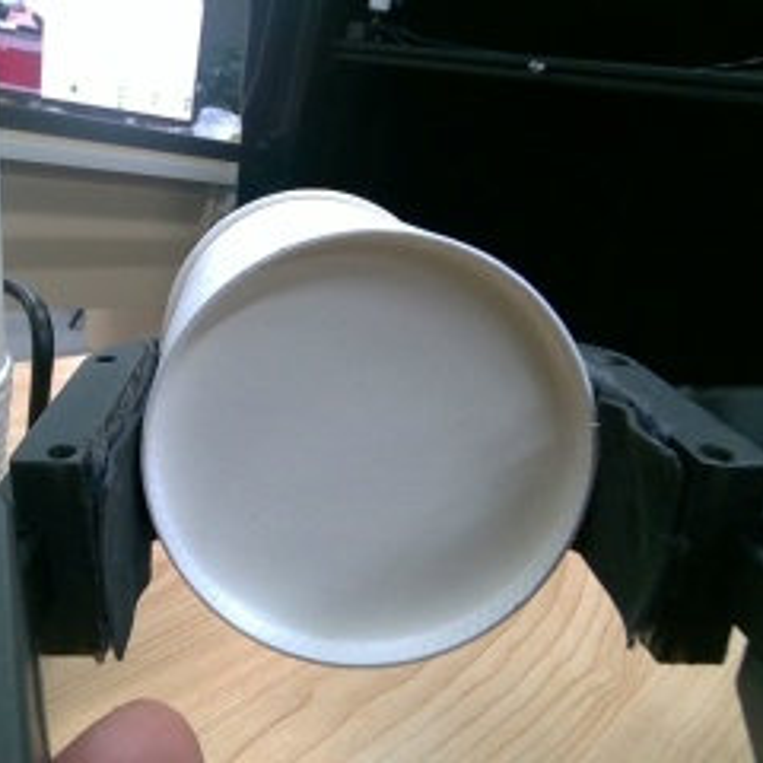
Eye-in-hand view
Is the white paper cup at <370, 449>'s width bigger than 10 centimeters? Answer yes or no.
no
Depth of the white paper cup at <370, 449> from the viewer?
9.3 centimeters
